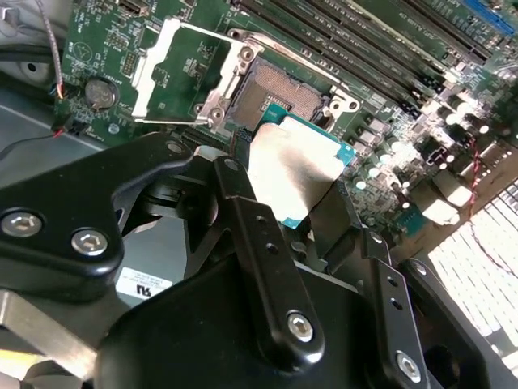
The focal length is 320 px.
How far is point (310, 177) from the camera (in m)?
0.15
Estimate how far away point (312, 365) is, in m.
0.06
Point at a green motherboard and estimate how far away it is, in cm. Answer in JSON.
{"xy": [419, 70], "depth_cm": 21.0}
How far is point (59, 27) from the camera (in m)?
0.22
